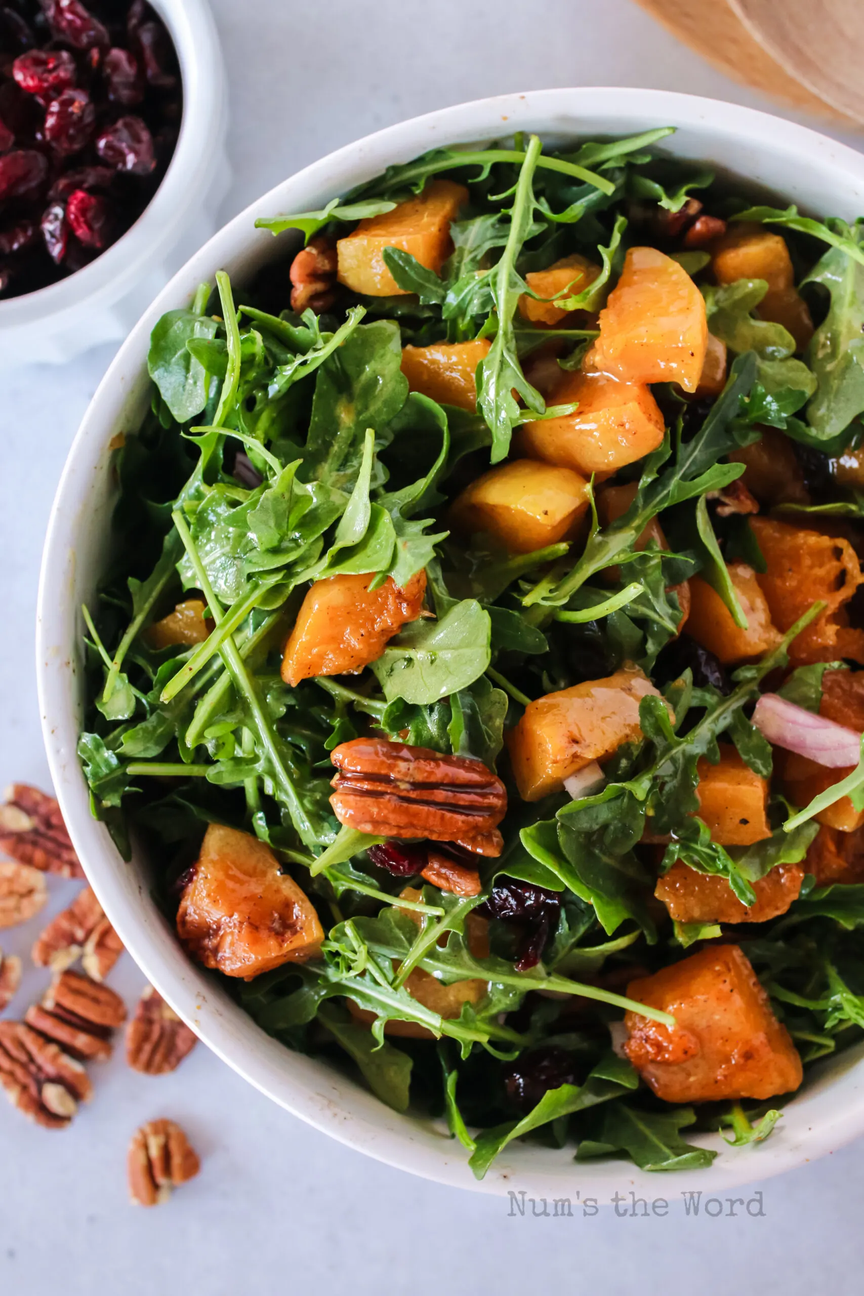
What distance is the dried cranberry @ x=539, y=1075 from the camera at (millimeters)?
About 301 mm from the camera.
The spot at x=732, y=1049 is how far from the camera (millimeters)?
Somewhere near 296 mm.
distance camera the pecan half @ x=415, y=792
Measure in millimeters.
272 mm from the camera.
